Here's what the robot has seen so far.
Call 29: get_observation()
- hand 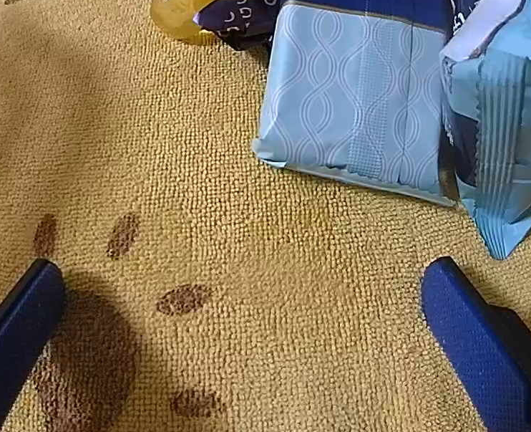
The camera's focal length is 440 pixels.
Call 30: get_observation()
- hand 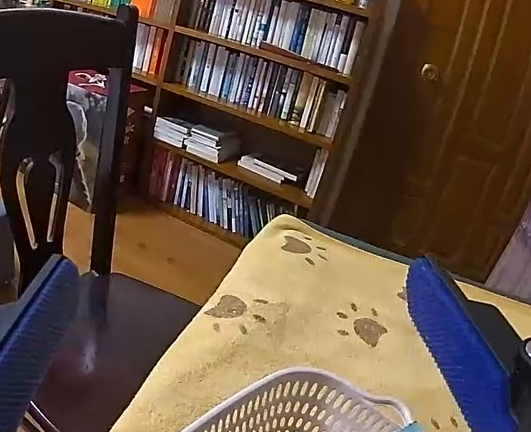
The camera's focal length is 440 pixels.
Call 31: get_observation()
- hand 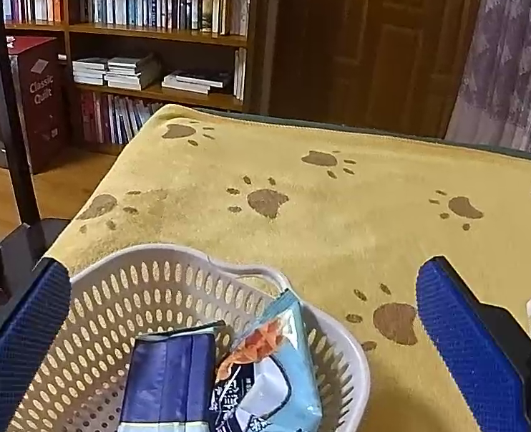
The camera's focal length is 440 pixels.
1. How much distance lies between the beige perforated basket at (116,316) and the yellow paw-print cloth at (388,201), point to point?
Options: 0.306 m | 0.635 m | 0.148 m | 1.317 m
0.306 m
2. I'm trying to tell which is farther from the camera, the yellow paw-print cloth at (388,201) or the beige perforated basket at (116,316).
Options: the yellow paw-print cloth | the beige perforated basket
the yellow paw-print cloth
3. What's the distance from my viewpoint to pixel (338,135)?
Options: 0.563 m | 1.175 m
0.563 m
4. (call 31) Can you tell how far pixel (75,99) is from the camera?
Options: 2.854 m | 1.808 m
1.808 m
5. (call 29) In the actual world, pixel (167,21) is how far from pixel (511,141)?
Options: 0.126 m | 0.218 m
0.126 m
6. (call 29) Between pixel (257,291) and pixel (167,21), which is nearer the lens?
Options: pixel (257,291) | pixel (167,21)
pixel (257,291)
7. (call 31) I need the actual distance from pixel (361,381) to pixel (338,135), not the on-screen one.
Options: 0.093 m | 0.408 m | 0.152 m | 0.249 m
0.408 m
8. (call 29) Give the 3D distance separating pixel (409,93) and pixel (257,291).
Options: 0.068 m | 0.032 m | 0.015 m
0.068 m
